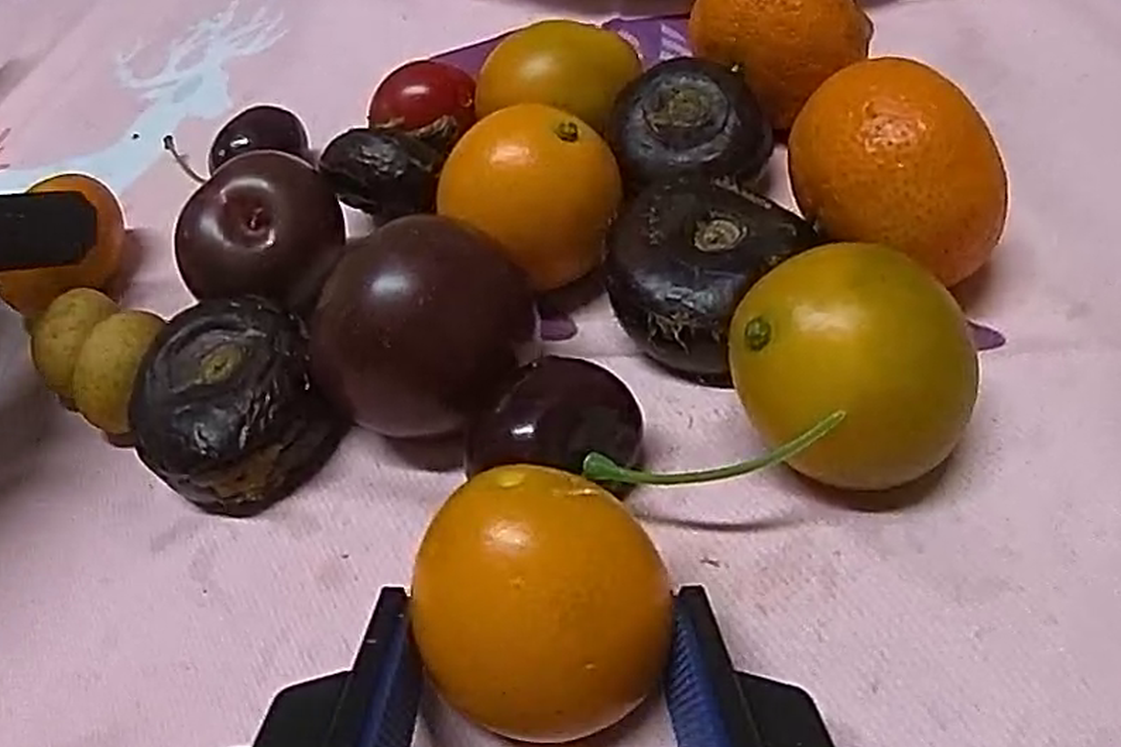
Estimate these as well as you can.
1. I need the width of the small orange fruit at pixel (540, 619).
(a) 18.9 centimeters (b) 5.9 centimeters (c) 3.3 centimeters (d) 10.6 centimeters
(c)
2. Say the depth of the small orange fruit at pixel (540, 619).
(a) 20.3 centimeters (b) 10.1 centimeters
(b)
